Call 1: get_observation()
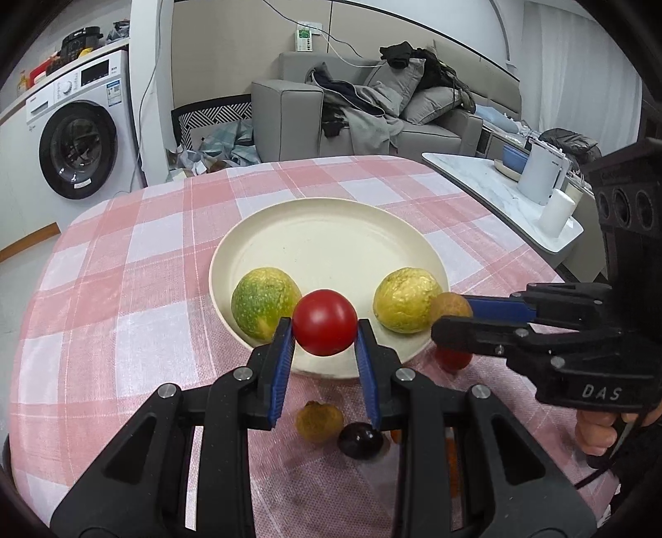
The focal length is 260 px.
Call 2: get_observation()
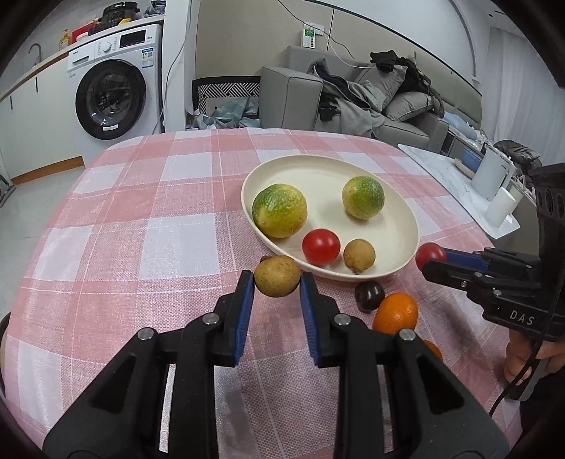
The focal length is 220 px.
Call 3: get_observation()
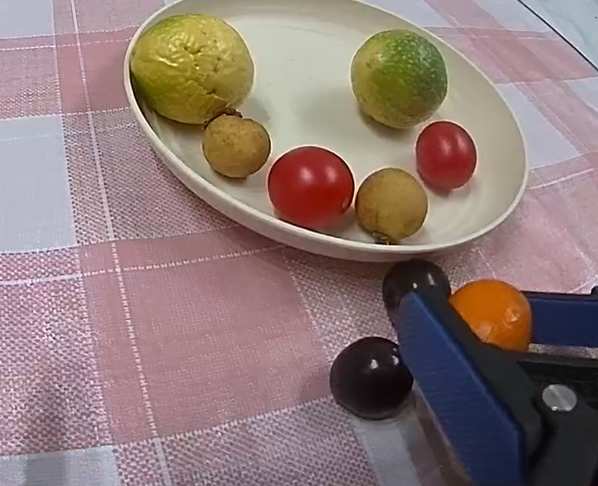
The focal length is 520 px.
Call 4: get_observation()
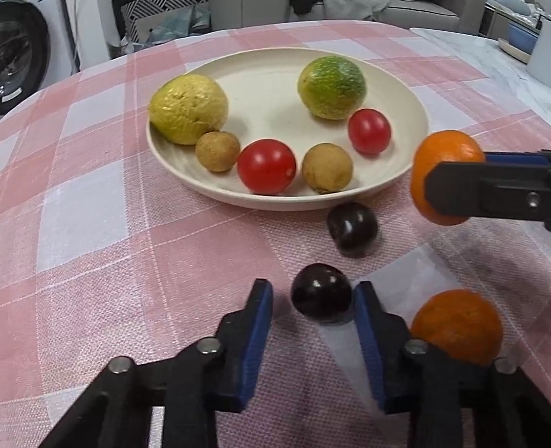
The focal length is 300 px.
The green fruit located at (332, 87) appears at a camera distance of 7.0 inches.
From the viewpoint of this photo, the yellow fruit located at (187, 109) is 6.4 inches away.
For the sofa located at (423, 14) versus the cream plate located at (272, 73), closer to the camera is the cream plate.
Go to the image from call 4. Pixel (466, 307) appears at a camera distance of 3.7 inches.
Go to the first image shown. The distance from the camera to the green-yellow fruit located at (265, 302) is 5.6 inches.
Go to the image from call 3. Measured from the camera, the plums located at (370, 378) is 5.8 inches away.
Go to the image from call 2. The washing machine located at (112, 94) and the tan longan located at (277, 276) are 60.4 inches apart.
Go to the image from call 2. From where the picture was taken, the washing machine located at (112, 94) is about 35.1 inches away.
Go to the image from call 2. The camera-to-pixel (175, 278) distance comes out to 6.2 inches.
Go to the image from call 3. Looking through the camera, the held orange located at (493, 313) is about 5.9 inches away.
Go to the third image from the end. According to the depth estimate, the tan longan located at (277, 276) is 4.3 inches from the camera.
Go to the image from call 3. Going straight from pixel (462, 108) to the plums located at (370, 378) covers 7.2 inches.
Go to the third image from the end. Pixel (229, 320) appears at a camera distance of 3.1 inches.
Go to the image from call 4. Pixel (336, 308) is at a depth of 4.6 inches.
